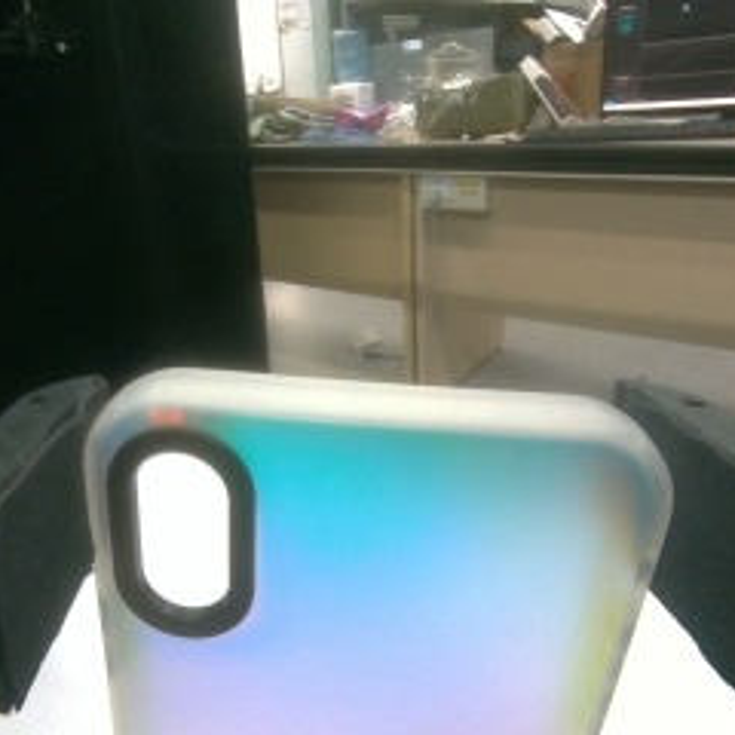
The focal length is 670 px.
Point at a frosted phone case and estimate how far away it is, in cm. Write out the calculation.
Position in the image: (448, 512)
Endpoints: (99, 552), (656, 552)
Span in pixels = 656 - 99 = 557 px
Physical span ~ 6.9 cm
Depth = focal length * physical span / span in pixels = 670 * 6.9 / 557 = 8.3 cm
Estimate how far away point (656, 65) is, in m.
1.561
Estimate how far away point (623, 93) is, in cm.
162.6
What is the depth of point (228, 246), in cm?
151.2
